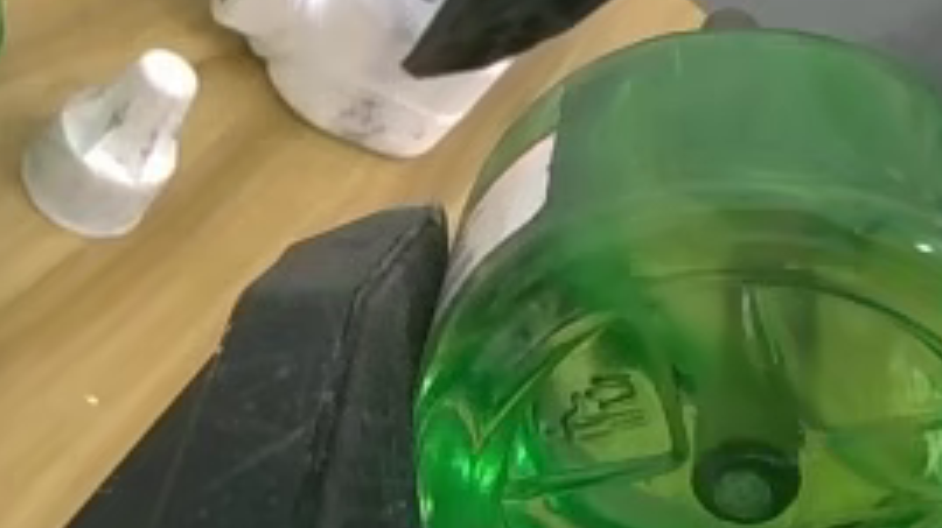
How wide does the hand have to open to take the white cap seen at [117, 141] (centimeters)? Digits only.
2.5
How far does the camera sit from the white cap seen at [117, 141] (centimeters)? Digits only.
27.6
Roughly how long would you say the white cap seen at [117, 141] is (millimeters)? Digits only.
42
